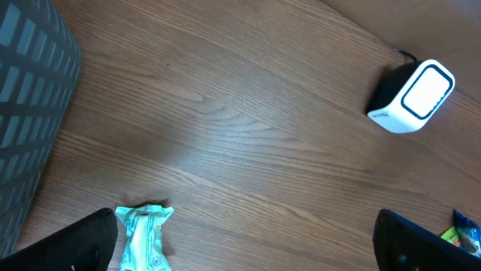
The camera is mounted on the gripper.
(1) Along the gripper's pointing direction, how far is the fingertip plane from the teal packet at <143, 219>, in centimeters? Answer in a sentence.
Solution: The approach-axis offset between the TCP and the teal packet at <143, 219> is 18.3 cm.
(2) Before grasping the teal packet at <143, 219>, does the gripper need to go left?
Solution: Yes.
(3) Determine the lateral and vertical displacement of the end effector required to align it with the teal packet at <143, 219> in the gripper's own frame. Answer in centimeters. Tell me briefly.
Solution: Move the gripper 13.8 cm left and 18.2 cm down.
